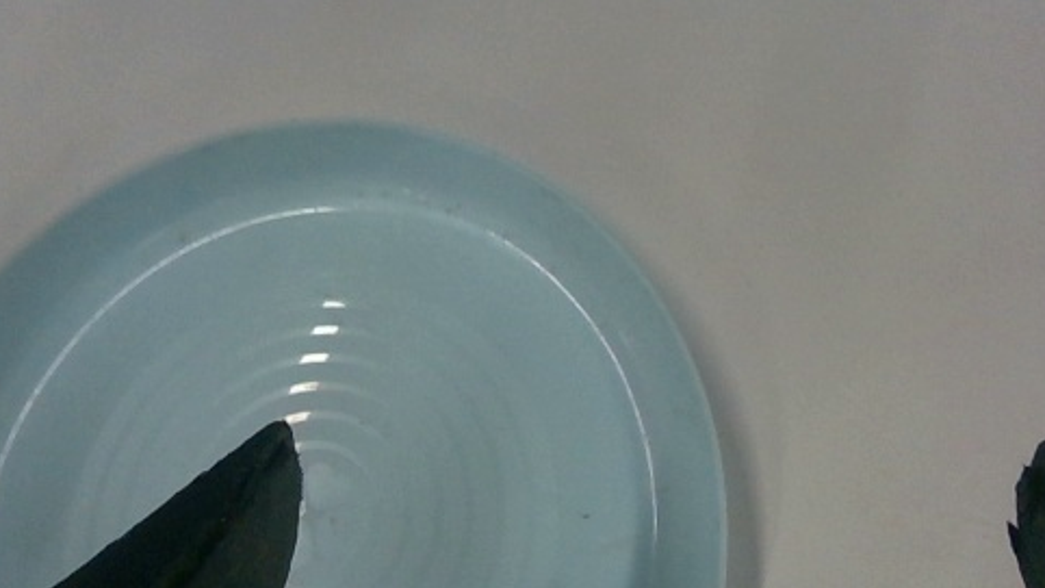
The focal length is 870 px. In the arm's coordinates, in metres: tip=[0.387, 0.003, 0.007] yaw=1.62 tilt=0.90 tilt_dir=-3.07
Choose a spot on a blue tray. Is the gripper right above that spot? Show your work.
Blue tray: pixel (339, 461)
Going straight down, the gripper lands at: (633, 524)
Error right in the image: about -0.067 m
Error up in the image: about 0.013 m
Image right, in the arm's axes = (cos(yaw), sin(yaw)) = (cos(1.62), sin(1.62)) = (-0.049, 0.999)
Image up, in the arm's axes = (-sin(yaw), cos(yaw)) = (-0.999, -0.049)
Move = error right * image right + error up * image up = -0.067 * (-0.049, 0.999) + 0.013 * (-0.999, -0.049) = (-0.010, -0.068) m
New position = tip + move = (0.387, 0.003) + (-0.010, -0.068) = (0.377, -0.065) m
Length of the move = sqrt((-0.010)^2 + (-0.068)^2) = 0.069 m
Lined up (within 0.02 m)? 0.069 >= 0.02, so no
